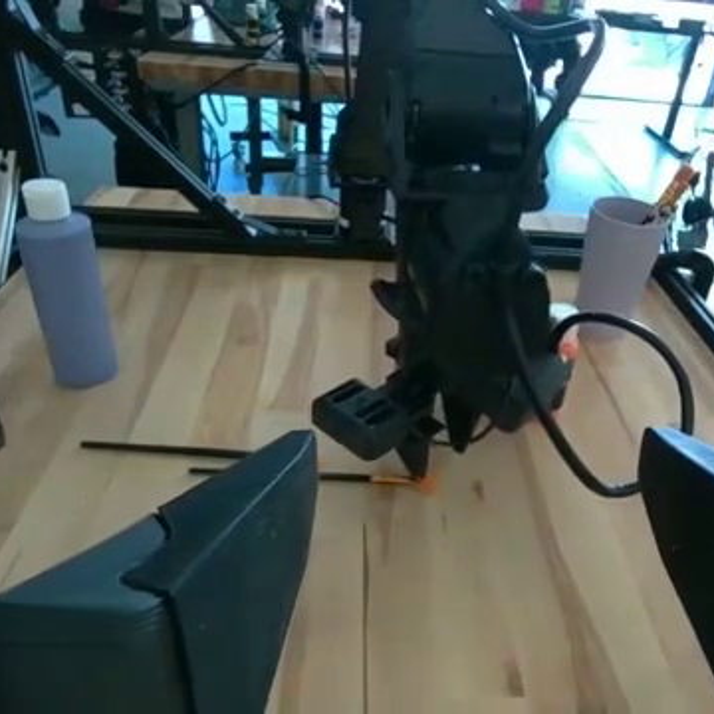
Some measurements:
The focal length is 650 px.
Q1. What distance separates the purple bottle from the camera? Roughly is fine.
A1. Around 47cm

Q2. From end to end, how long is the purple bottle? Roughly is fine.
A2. Around 16cm

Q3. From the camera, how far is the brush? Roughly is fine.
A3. Around 47cm

